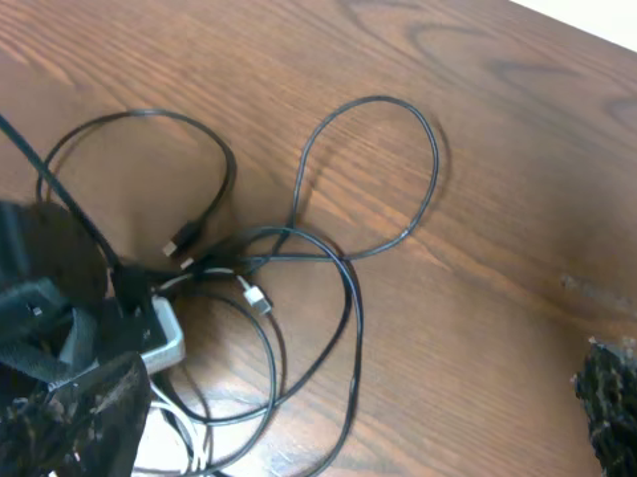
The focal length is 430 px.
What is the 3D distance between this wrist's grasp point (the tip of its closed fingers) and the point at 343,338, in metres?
0.309

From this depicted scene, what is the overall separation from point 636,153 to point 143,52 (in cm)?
56.1

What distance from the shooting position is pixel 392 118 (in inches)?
18.32

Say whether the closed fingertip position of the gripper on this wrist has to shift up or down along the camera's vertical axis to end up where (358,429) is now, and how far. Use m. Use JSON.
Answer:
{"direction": "down", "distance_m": 0.133}

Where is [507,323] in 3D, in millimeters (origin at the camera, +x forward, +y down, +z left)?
(395, 81, -180)

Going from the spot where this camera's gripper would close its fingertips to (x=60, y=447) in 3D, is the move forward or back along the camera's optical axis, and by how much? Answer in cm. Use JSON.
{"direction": "back", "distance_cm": 2.3}

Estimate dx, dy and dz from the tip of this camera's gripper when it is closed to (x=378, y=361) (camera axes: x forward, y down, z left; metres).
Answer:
(0.296, 0.077, -0.048)

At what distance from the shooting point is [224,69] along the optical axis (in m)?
0.490

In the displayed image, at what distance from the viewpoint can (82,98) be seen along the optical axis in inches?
19.08

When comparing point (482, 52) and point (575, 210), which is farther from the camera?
point (482, 52)

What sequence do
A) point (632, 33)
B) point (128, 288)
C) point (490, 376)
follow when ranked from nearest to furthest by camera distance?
point (128, 288)
point (490, 376)
point (632, 33)

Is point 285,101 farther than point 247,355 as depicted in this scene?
Yes

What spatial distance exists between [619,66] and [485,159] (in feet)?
0.707

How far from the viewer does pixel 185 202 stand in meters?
0.444

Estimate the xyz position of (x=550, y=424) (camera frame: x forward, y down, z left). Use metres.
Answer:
(0.367, 0.166, -0.206)

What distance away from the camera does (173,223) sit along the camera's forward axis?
438 millimetres

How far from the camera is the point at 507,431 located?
36.7cm

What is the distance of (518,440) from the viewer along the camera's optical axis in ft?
1.196

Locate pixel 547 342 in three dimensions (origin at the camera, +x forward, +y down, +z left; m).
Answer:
(0.388, 0.098, -0.215)

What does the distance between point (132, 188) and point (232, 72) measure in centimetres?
16.9

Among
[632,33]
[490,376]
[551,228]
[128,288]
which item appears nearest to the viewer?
[128,288]

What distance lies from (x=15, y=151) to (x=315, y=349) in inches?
14.60

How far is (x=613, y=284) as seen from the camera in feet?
1.318

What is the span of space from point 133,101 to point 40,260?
337 millimetres

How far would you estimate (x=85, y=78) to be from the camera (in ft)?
1.615

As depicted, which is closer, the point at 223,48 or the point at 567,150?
the point at 567,150

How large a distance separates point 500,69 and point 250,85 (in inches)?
11.32
